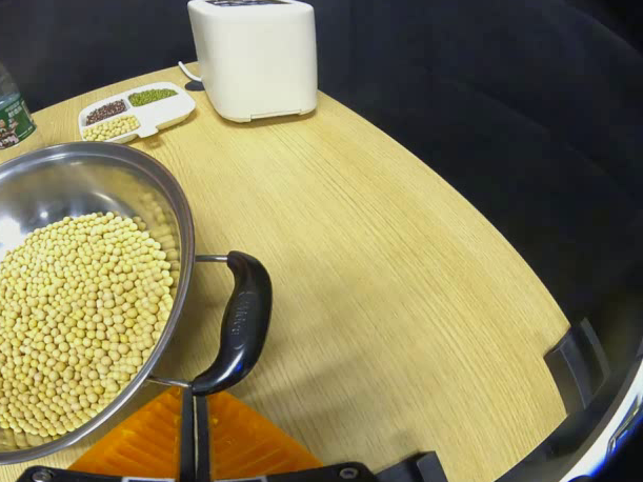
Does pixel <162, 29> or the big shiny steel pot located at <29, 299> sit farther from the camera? That would be pixel <162, 29>.
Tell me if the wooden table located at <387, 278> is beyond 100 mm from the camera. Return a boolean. true
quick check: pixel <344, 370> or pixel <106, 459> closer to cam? Pixel <106, 459>, I think.
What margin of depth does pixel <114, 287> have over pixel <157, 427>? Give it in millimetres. Roughly 98 mm farther from the camera.
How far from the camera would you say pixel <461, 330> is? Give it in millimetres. Looks like 222 mm.
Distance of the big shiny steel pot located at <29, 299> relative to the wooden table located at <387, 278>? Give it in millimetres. approx 262 mm
